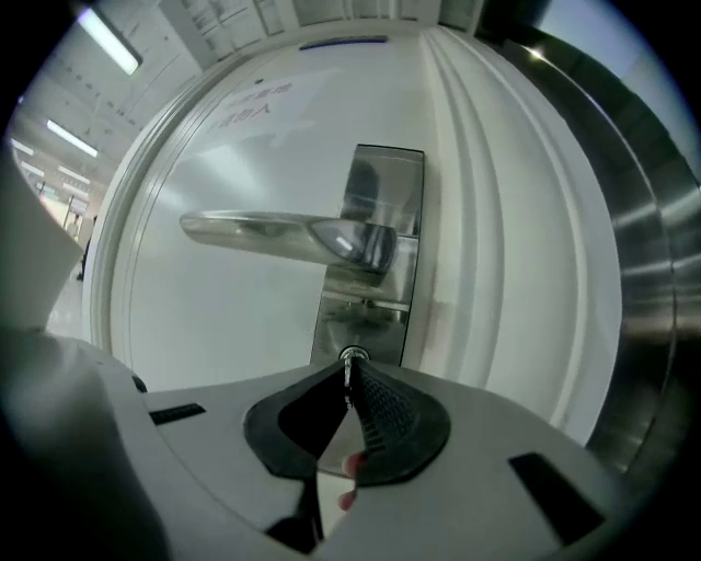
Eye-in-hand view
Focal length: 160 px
[request] Which of the silver lever handle at (x=285, y=236) or the steel lock plate at (x=383, y=182) is the shorter distance from the camera?
[reply] the silver lever handle
[request] Please tell me the depth of the point at (x=478, y=351) as seen from the camera.
[reply] 3.1in
[request] Estimate depth: the point at (x=413, y=274).
[reply] 4.4in
[request] For this image, determine the depth of the point at (x=240, y=274).
[reply] 5.6in
[request] Between the point at (x=329, y=346) and the point at (x=466, y=210), what's the distance?
[reply] 5.3in
[request] Say the depth of the point at (x=379, y=321).
[reply] 4.3in
[request] Find the distance between the point at (x=329, y=346) and the camera.
[reply] 4.4in
